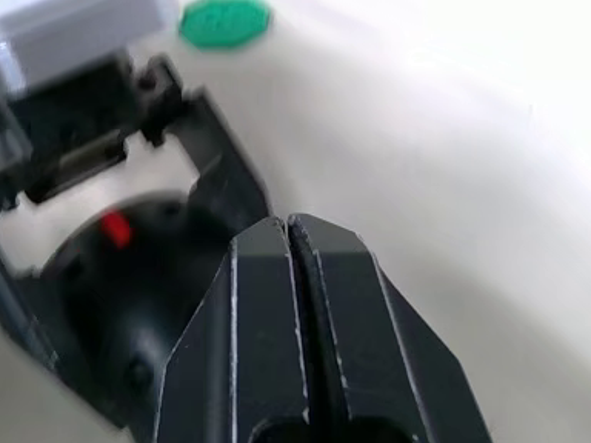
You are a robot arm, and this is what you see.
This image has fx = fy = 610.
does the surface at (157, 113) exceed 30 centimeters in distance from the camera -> No.
